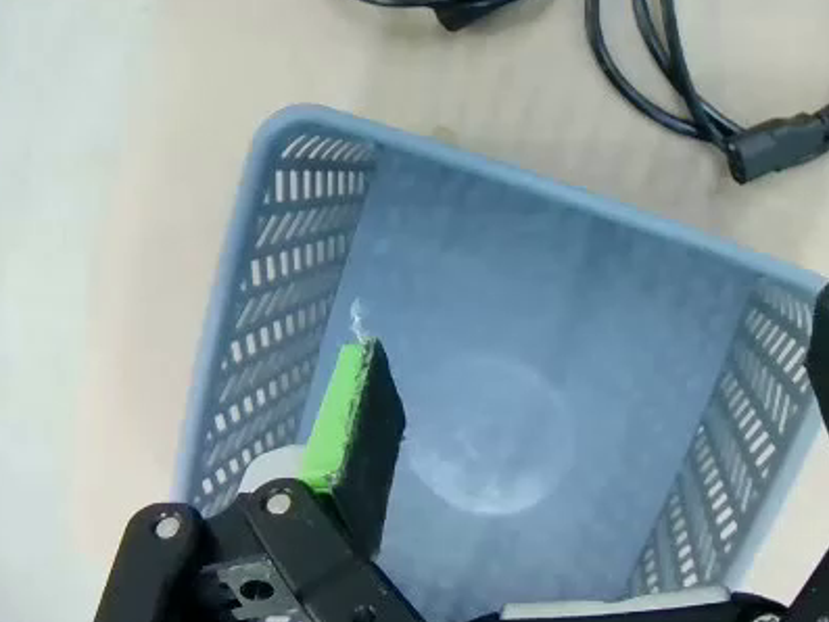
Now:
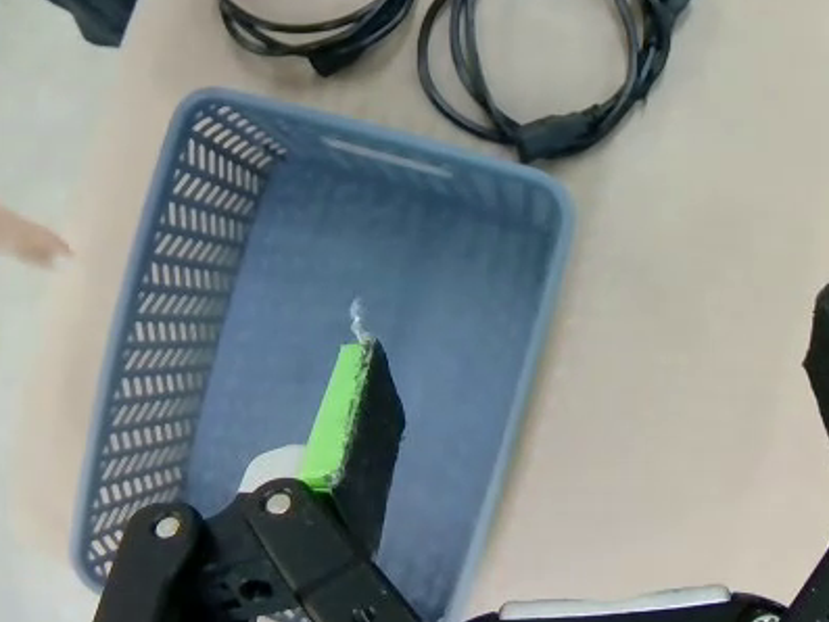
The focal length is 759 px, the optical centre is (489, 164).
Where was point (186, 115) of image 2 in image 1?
[271, 141]
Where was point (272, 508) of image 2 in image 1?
on the gripper
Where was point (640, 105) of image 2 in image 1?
out of view
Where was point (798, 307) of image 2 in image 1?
out of view
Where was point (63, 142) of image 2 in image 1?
[115, 9]
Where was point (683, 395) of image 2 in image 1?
out of view
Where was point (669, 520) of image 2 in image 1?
out of view
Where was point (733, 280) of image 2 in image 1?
out of view
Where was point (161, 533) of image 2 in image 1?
on the gripper
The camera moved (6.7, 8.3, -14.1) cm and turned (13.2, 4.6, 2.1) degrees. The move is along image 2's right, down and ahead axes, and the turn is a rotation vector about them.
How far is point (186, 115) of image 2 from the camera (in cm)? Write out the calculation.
Match in image 1: (271, 141)
Lens distortion: too large to triangulate
Depth ≈ 39.6 cm
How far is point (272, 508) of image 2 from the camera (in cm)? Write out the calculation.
Match in image 1: it moves with the camera, so can't triangulate
Depth ≈ 9.2 cm
